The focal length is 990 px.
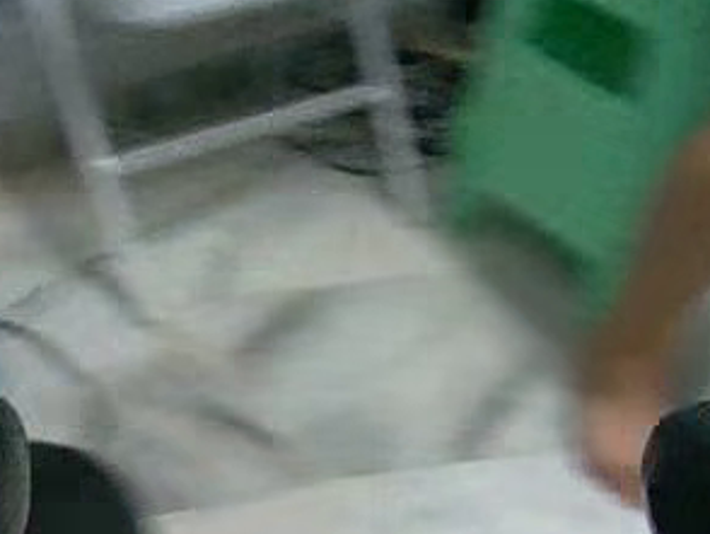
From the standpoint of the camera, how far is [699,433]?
0.095 m

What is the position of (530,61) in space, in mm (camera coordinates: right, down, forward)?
(189, -221, 1123)

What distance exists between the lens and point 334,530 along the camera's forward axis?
0.947m

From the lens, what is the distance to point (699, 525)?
0.303 feet

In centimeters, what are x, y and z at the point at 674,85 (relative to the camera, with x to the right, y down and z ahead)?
(30.3, -17.0, 98.7)

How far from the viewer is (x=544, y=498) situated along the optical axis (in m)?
0.984

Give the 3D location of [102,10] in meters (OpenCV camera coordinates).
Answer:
(-0.248, -0.248, 0.975)

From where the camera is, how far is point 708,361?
1100 mm

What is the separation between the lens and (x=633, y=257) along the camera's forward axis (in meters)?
0.937

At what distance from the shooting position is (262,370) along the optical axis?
1.113 metres

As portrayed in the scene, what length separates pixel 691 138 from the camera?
88.9 cm

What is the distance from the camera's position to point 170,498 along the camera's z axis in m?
0.966

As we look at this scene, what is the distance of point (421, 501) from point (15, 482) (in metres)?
0.913

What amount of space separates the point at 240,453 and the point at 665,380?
0.437 meters
